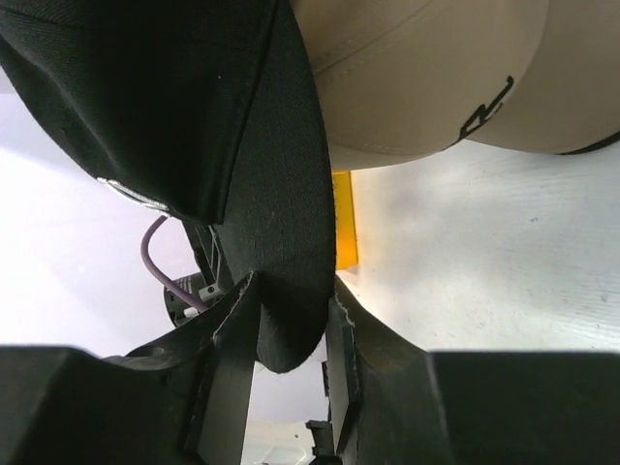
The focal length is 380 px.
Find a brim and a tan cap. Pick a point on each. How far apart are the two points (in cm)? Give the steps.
Brim: pixel (276, 232), depth ~ 13.8 cm
Tan cap: pixel (412, 73), depth ~ 15.4 cm
Offset across the image ~ 8.5 cm
Depth offset = 15.4 - 13.8 = 1.6 cm
Distance = sqrt(offset across the image**2 + depth offset**2) = sqrt(8.5**2 + 1.6**2) = 8.6 cm
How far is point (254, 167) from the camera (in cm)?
13.5
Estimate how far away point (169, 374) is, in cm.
5.3
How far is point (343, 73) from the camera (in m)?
0.15
